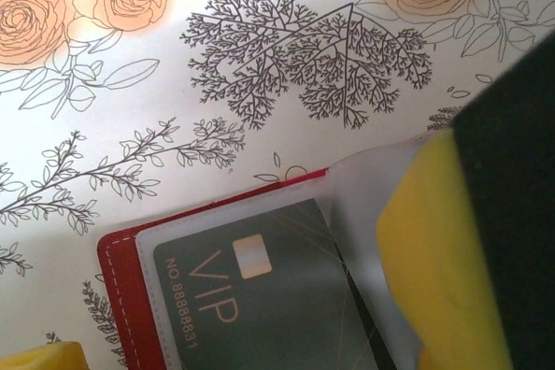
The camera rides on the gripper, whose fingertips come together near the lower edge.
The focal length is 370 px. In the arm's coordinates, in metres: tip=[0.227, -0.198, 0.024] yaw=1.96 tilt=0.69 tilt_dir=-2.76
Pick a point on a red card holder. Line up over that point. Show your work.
Red card holder: pixel (124, 305)
Where the gripper would land: (266, 355)
Gap right in the image ≈ -0.040 m
Gap up in the image ≈ 0.013 m
Image right, in the arm's axes = (cos(yaw), sin(yaw)) = (cos(1.96), sin(1.96)) = (-0.379, 0.925)
Image up, in the arm's axes = (-sin(yaw), cos(yaw)) = (-0.925, -0.379)
Move = gap right · image right + gap up · image up = -0.040 · (-0.379, 0.925) + 0.013 · (-0.925, -0.379) = (0.003, -0.042) m
Target = tip + move = (0.227, -0.198) + (0.003, -0.042) = (0.230, -0.240) m
Length of the move = √(0.003² + (-0.042)²) = 0.042 m
Lined up before moving (within 0.02 m)? 0.042 ≥ 0.02, so no
